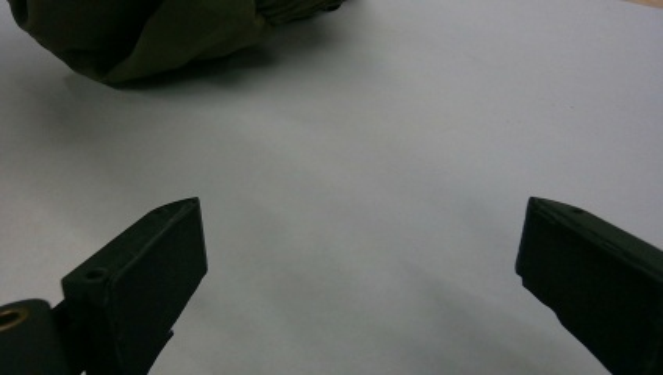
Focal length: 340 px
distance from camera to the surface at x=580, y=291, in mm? 71 millimeters
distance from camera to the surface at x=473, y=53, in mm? 221 millimeters
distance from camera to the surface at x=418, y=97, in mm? 191 millimeters
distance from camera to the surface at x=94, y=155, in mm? 158 millimeters
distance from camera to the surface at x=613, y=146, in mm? 170 millimeters
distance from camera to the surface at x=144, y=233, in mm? 69 millimeters
